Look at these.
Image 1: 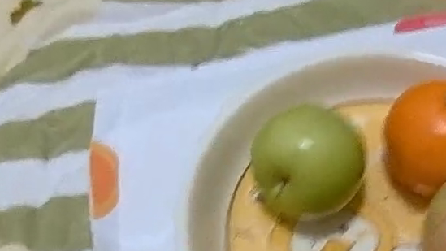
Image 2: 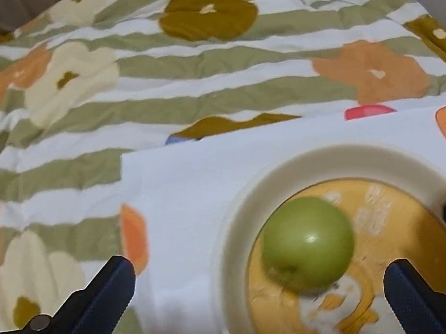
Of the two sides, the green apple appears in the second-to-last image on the right.
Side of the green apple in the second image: right.
